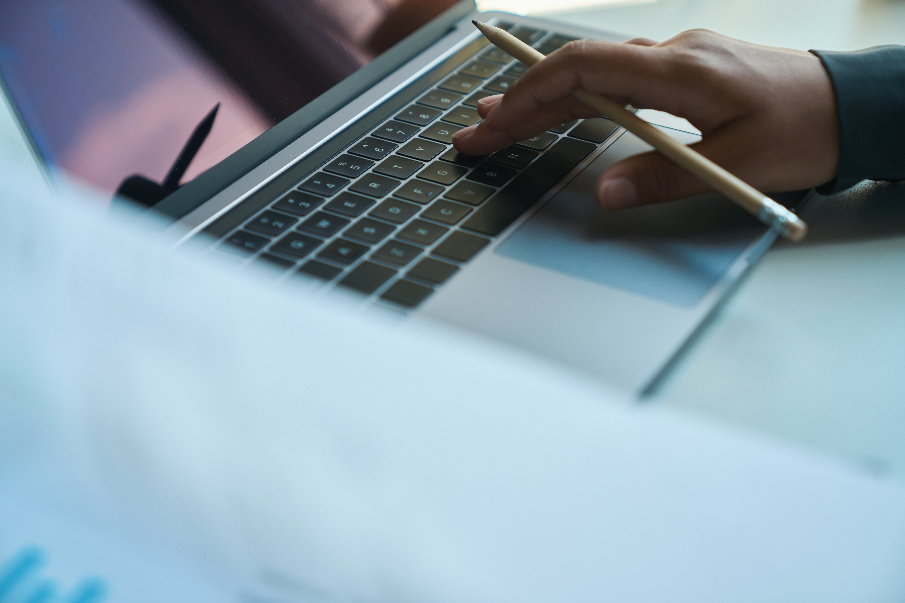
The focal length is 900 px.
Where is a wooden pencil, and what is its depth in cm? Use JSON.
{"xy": [667, 145], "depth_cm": 38.2}
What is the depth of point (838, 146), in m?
0.395
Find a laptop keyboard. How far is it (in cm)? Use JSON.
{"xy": [416, 191], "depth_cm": 42.7}
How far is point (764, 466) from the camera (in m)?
0.223
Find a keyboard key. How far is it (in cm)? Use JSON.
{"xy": [529, 187], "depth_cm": 42.9}
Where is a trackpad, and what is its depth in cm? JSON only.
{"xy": [636, 235], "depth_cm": 39.3}
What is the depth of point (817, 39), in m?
0.556
